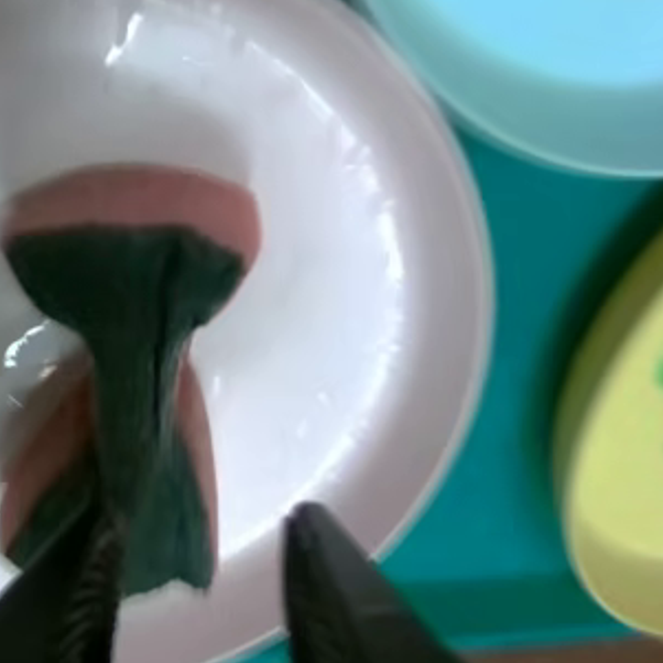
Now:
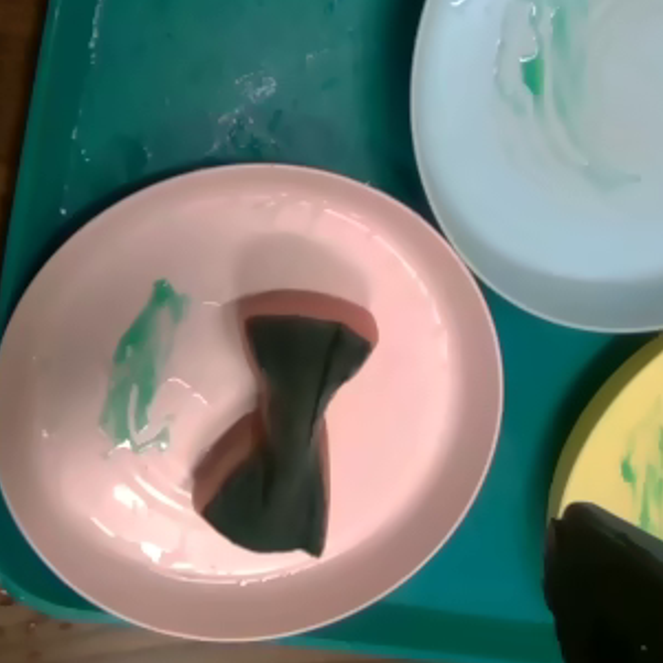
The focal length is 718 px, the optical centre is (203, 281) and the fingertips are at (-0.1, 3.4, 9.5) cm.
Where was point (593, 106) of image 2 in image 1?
out of view
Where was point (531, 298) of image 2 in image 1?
[535, 132]
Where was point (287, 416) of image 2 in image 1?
[109, 404]
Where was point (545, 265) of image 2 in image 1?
[557, 68]
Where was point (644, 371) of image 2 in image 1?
out of view
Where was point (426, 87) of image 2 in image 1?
out of view
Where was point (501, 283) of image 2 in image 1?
[483, 107]
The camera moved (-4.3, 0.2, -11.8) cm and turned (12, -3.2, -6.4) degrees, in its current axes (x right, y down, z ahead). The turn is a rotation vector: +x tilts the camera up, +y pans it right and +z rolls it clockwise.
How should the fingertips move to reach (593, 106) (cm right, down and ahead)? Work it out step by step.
Match in image 1: out of view, so can't triangulate
Depth ≈ 25.5 cm
Right of the camera ≈ 14.0 cm
Down from the camera ≈ -6.3 cm
Offset = (right, down, depth) - fingertips = (14.0, -6.3, 25.5) - (-0.1, 3.4, 9.5) = (14.1, -9.7, 16.0) cm
Between the fingers? no
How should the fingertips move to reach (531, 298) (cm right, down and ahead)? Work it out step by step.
Match in image 1: (535, 132)
Lens distortion: small
Without the rotation = (535, 132) rotated by (-12, 3.2, 6.4) degrees = (586, 323)
Disparity in x = 586 - 531 = 55 px
Pixels from centre = 586 - 203 = 383 px
Depth = (focal length * move right - pixels from centre * move ahead) / disparity = (718 * (-4.3) - 383 * (-11.8)) / 55 = (-3087.4 - (-4519.4)) / 55 = 1432 / 55 = 26.0 cm
Right of the camera = (x - centre x) * depth / focal length = (531 - 203) * 26.0 / 718 = 11.9 cm
Down from the camera = (y - centre y) * depth / focal length = (298 - 281) * 26.0 / 718 = 0.6 cm
Offset = (right, down, depth) - fingertips = (11.9, 0.6, 26.0) - (-0.1, 3.4, 9.5) = (12.0, -2.8, 16.5) cm
Between the fingers? no
